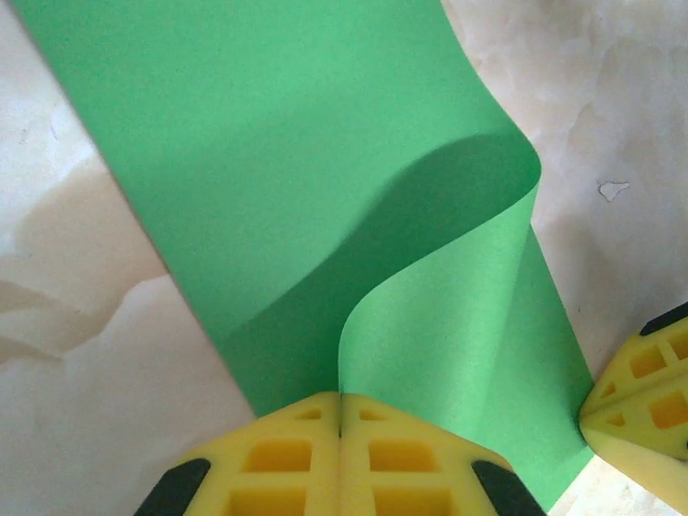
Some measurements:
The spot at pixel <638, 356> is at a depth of 0.133 metres.
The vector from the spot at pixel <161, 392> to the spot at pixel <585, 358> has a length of 0.130 metres.
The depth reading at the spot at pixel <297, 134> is 0.099 metres.
